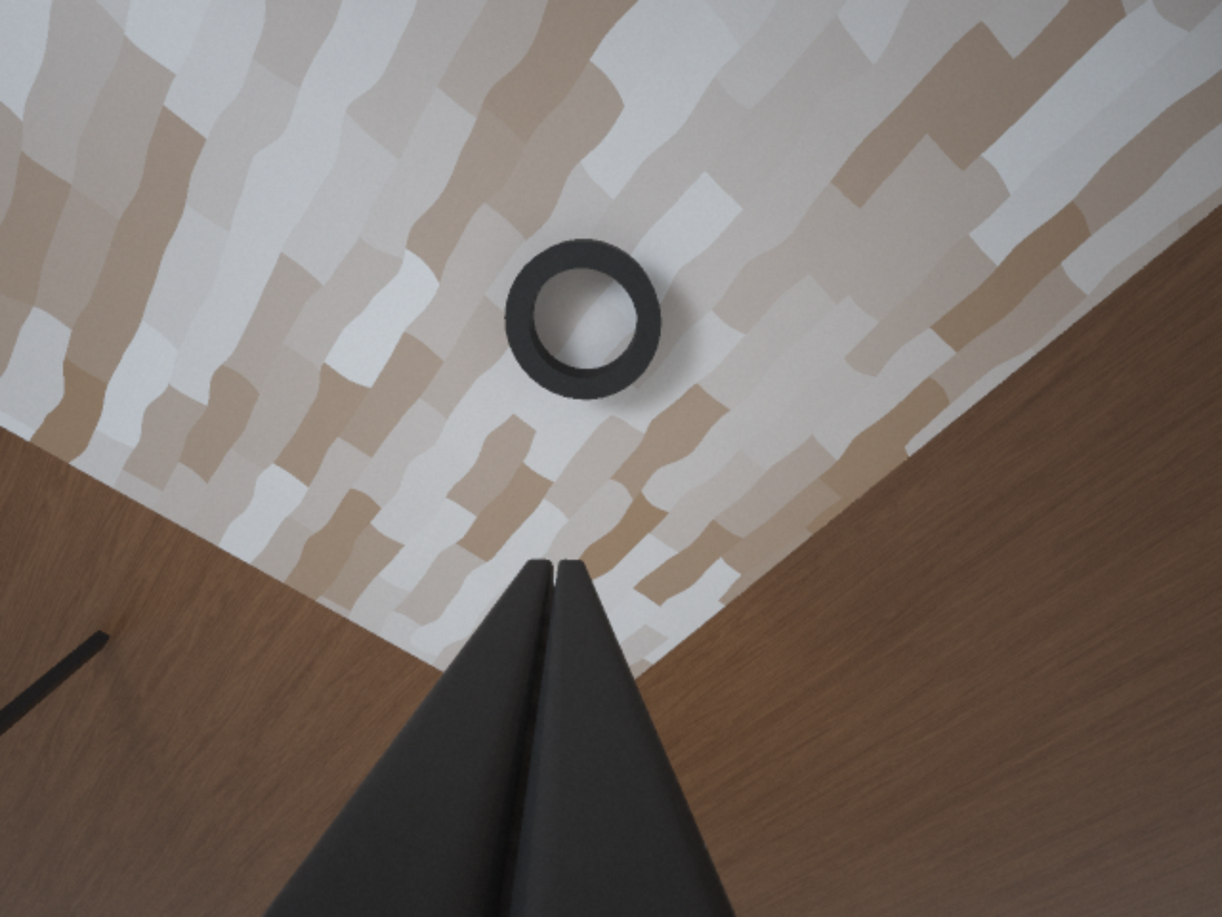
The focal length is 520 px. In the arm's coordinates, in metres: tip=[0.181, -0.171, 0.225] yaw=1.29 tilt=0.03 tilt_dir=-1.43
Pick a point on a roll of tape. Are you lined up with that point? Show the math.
Roll of tape: at (539, 354)
Going straight down, the gripper lands at: (604, 310)
Error right in the image ~ -0.045 m
Error up in the image ~ -0.028 m
Image right, in the arm's axes = (cos(yaw), sin(yaw)) = (cos(1.29), sin(1.29)) = (0.277, 0.961)
Image up, in the arm's axes = (-sin(yaw), cos(yaw)) = (-0.961, 0.277)
Move = error right * image right + error up * image up = -0.045 * (0.277, 0.961) + (-0.028) * (-0.961, 0.277) = (0.014, -0.051) m
Goal = tip + move = (0.181, -0.171) + (0.014, -0.051) = (0.195, -0.222) m
Length of the move = sqrt(0.014**2 + (-0.051)**2) = 0.053 m
Lined up (within 0.02 m)? 0.053 >= 0.02, so no
